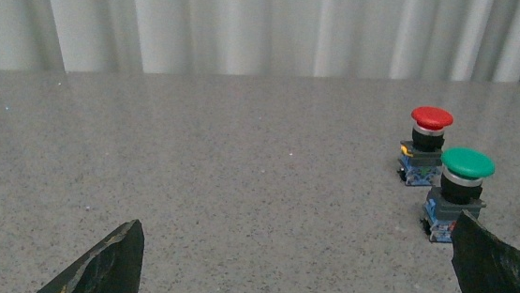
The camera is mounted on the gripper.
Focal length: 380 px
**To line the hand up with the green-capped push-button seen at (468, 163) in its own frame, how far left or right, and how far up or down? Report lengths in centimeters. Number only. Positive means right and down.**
[15.3, 8.1]

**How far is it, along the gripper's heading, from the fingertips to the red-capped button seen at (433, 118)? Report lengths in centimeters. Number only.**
24.6

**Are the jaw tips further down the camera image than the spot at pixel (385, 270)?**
no

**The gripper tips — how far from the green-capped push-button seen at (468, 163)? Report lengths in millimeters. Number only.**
238

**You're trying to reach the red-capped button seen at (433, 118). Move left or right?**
right

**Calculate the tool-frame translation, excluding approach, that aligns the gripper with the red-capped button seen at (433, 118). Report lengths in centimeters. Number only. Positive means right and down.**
[16.0, 8.3]

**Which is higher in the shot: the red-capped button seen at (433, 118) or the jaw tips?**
the red-capped button seen at (433, 118)

